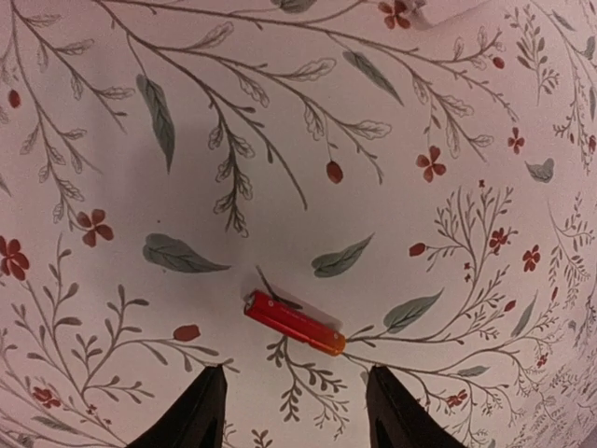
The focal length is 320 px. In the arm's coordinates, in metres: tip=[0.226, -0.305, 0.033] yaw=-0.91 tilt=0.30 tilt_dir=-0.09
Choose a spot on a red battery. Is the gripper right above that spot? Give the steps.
Red battery: pixel (294, 323)
Going straight down, the gripper lands at: (280, 332)
Gap right in the picture ≈ 0.003 m
Gap up in the picture ≈ 0.009 m
Picture right, in the arm's axes = (cos(yaw), sin(yaw)) = (cos(-0.91), sin(-0.91)) = (0.614, -0.790)
Picture up, in the arm's axes = (-sin(yaw), cos(yaw)) = (0.790, 0.614)
Move = gap right × picture right + gap up × picture up = 0.003 × (0.614, -0.790) + 0.009 × (0.790, 0.614) = (0.009, 0.003) m
New position = tip + move = (0.226, -0.305) + (0.009, 0.003) = (0.235, -0.302) m
Length of the move = √(0.009² + 0.003²) = 0.009 m
Lined up (within 0.02 m)? 0.009 < 0.02, so yes
